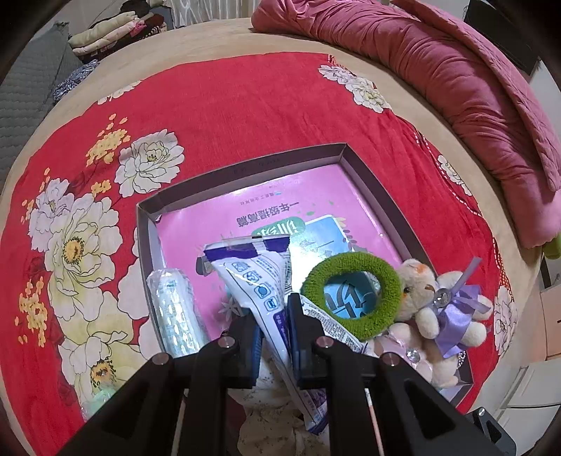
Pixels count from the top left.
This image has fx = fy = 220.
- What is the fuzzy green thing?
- It's a fuzzy green loop, possibly a hair scrunchie.
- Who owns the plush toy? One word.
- Unknown
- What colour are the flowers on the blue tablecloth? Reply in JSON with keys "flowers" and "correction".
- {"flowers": "mostly white, some yellow", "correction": "the cloth is red, not blue"}
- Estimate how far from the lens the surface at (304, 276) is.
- ~17.6 cm.
